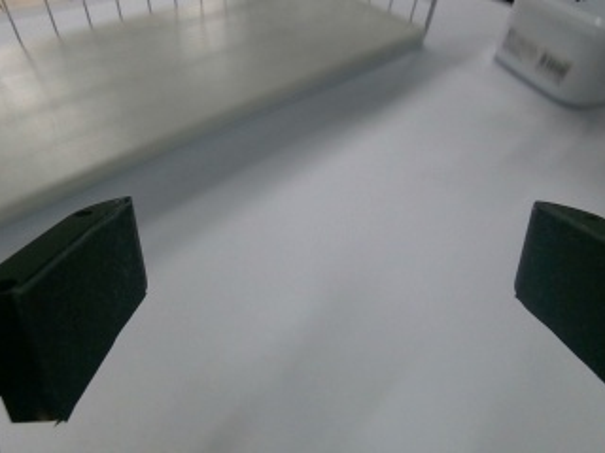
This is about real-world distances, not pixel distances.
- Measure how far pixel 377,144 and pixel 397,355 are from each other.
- Around 14.9 centimetres
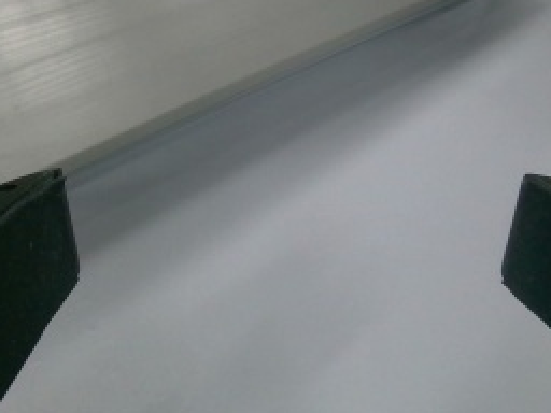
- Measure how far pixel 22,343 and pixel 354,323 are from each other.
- Around 13.4 centimetres
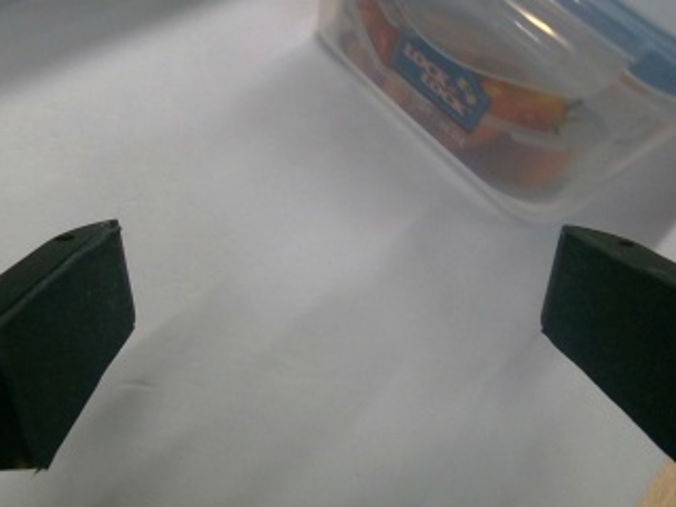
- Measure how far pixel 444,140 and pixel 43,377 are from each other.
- Around 14.3 centimetres
